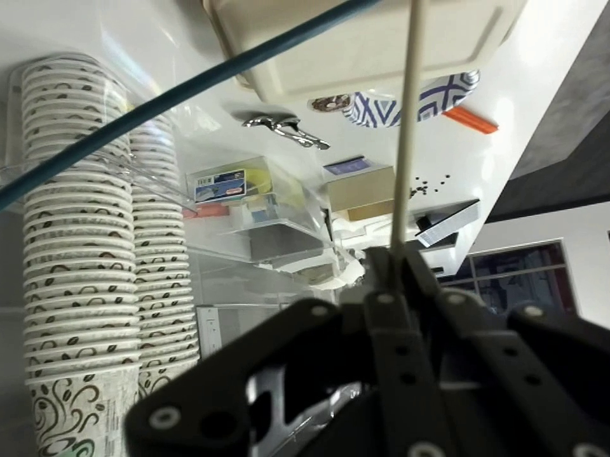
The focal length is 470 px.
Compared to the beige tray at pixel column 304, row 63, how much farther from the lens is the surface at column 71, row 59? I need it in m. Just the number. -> 0.062
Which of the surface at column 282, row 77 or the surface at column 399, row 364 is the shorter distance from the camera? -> surface at column 399, row 364
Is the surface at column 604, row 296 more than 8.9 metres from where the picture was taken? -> nope
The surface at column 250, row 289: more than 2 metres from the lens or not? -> nope
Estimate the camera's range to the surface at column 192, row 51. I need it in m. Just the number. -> 0.428
